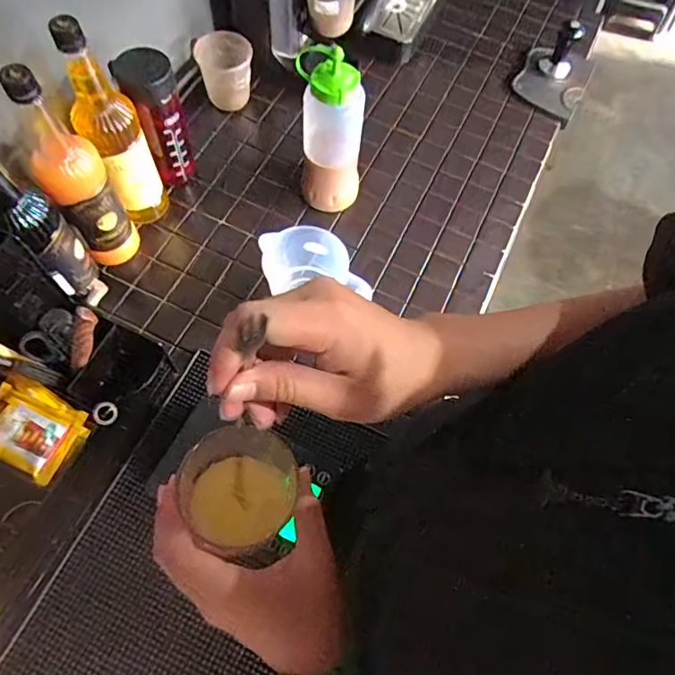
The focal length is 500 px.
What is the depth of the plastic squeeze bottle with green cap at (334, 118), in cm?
68.3
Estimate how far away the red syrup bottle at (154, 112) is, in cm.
70.6
